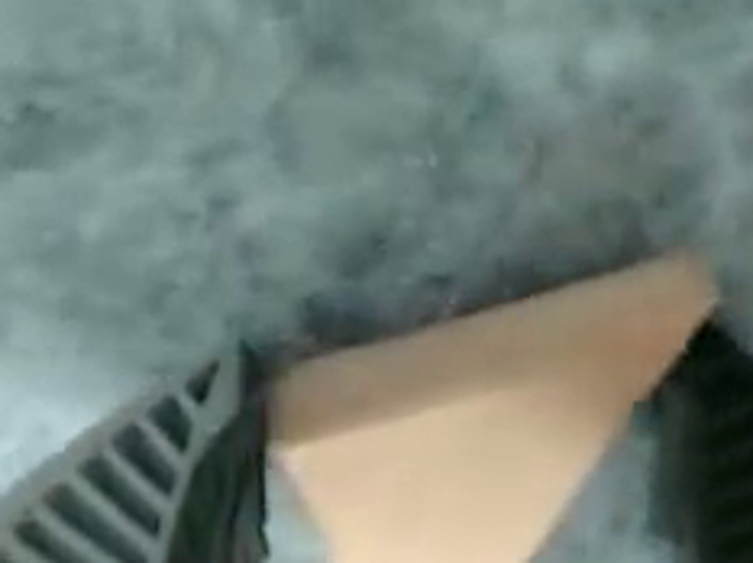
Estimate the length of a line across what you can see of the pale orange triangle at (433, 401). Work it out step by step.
Real size ≈ 2.0 cm
Edge pixels: (359, 347), (570, 501)
Apparent size = √((570 − 359)² + (501 − 347)²) = 261 px
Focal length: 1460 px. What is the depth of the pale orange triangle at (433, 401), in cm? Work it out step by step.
Distance from the camera = focal length × real size ÷ apparent size = 1460 × 2.0 ÷ 261 = 11.2 cm
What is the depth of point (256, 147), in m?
0.10
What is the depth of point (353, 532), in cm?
11.1
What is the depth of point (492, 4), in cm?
10.1
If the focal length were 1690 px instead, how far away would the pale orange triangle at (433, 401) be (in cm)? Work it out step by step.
Distance from the camera = focal length × real size ÷ apparent size = 1690 × 2.0 ÷ 261 = 13.0 cm
